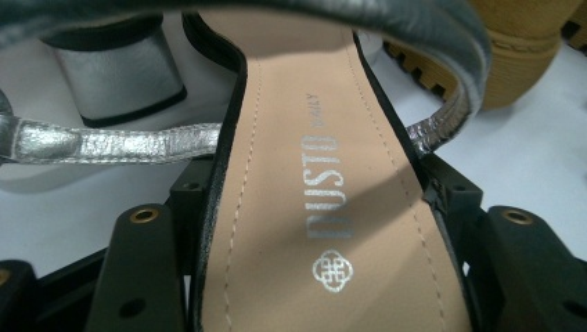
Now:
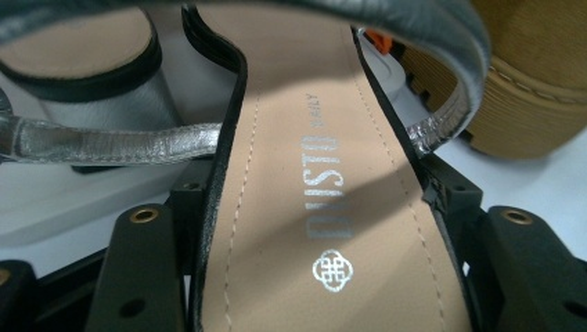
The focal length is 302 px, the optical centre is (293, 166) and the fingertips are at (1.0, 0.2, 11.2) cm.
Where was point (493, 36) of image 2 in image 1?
out of view
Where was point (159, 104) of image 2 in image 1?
[162, 59]
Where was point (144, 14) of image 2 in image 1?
out of view
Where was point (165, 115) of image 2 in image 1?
[167, 71]
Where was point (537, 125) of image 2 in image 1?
[499, 72]
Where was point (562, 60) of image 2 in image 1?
[515, 11]
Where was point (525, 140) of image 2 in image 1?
[490, 88]
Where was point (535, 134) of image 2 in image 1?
[497, 81]
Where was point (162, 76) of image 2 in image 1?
[163, 34]
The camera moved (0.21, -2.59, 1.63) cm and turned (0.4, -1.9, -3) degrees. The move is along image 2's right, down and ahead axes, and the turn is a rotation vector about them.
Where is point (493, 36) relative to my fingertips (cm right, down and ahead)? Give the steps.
Same point in image 1: out of view, so can't triangulate
Estimated depth ≈ 15.3 cm
Right of the camera ≈ 10.3 cm
Down from the camera ≈ -6.7 cm
From the fingertips = (right, down, depth) − fingertips = (10.3, -6.7, 15.3) − (1.0, 0.2, 11.2) = (9.3, -6.9, 4.1) cm
If I closed now, would that point be between the fingertips? no
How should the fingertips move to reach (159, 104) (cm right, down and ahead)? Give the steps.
Same point in image 1: (162, 59)
Lens distortion: small
Without the rotation = (162, 59) rotated by (-0.4, 1.9, 3) degrees = (180, 56)
Shift in y = 56 − 104 = -48 px
Pixels from centre = 56 − 166 = -110 px
Depth = (focal length × move down − pixels from centre × move ahead) ÷ shift = (302 × (-2.59) − (-110) × 1.63) ÷ (-48) = (-782.18 − (-179.3)) ÷ (-48) = -602.88 ÷ (-48) = 12.6 cm
Right of the camera = (x − centre x) × depth ÷ focal length = (159 − 293) × 12.6 ÷ 302 = -5.6 cm
Down from the camera = (y − centre y) × depth ÷ focal length = (104 − 166) × 12.6 ÷ 302 = -2.6 cm
From the fingertips = (right, down, depth) − fingertips = (-5.6, -2.6, 12.6) − (1.0, 0.2, 11.2) = (-6.6, -2.8, 1.4) cm
If I closed now, would that point be between the fingertips? no
